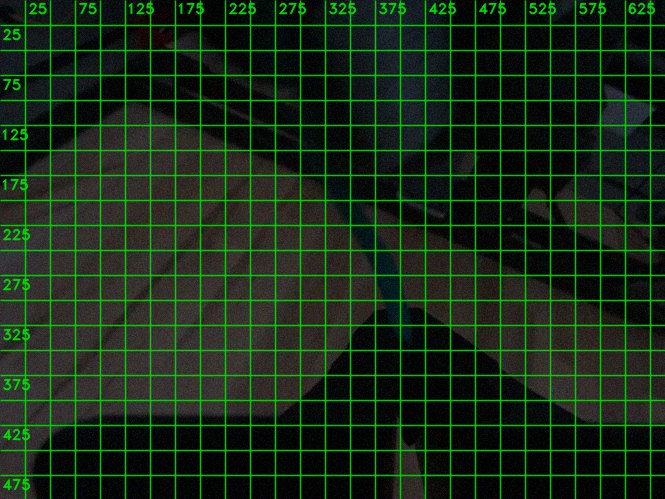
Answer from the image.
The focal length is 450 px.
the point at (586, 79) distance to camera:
0.332 meters
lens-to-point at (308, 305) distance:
0.341 meters
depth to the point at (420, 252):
0.410 meters
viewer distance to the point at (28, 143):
0.362 meters
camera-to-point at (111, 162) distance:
0.390 meters
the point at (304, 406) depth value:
0.061 meters
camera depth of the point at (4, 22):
1.897 meters
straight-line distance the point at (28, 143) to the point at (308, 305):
0.258 meters
